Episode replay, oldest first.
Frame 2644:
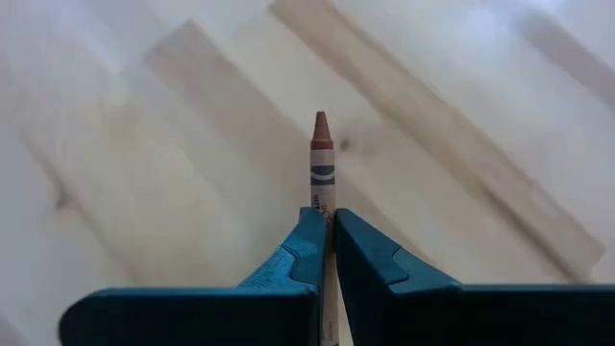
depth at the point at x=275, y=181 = 13.4 cm
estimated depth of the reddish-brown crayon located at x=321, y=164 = 10.4 cm
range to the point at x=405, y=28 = 15.0 cm
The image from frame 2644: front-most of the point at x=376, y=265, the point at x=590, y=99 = the point at x=376, y=265
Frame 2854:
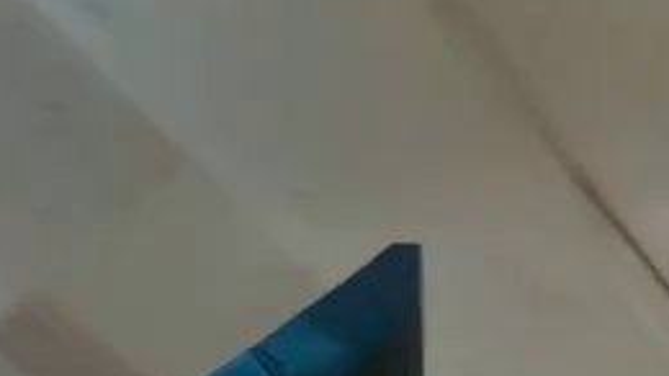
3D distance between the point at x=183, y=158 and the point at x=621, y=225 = 6.4 cm
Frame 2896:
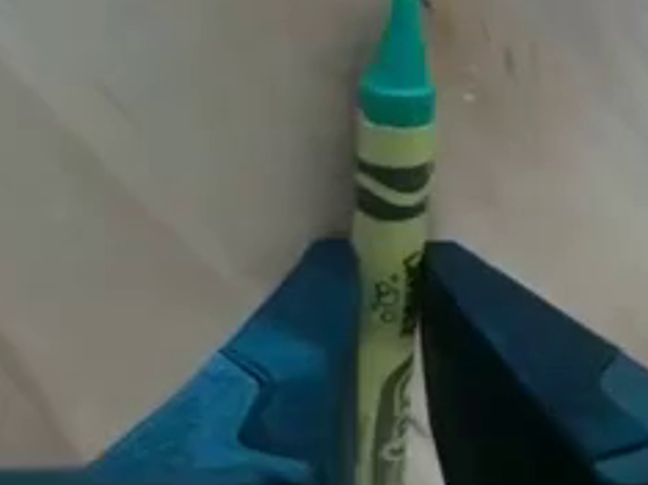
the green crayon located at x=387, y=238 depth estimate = 10.1 cm
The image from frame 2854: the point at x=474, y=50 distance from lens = 11.4 cm
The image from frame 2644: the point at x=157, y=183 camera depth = 13.3 cm
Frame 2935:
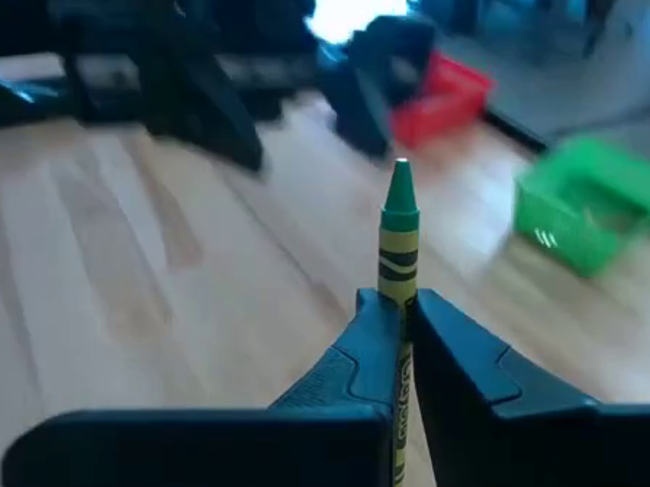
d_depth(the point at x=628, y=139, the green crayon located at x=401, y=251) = 228.0 cm
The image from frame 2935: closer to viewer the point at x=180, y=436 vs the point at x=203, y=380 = the point at x=180, y=436
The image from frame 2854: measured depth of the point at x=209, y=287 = 13.4 cm
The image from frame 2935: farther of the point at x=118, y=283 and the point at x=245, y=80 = the point at x=118, y=283
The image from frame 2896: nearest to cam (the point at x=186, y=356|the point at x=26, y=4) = the point at x=26, y=4
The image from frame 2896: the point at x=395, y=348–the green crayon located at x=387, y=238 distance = 1.6 cm
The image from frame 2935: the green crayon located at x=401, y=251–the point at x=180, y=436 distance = 6.8 cm
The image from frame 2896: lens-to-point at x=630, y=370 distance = 7.5 cm
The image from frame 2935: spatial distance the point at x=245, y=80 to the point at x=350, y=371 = 20.8 cm
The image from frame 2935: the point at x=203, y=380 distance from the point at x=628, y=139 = 274.9 cm
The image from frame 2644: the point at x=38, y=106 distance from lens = 13.8 cm
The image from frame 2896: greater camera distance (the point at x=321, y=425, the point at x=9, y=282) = the point at x=9, y=282
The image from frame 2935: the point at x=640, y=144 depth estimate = 235.6 cm
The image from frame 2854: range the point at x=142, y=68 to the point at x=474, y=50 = 4.5 cm
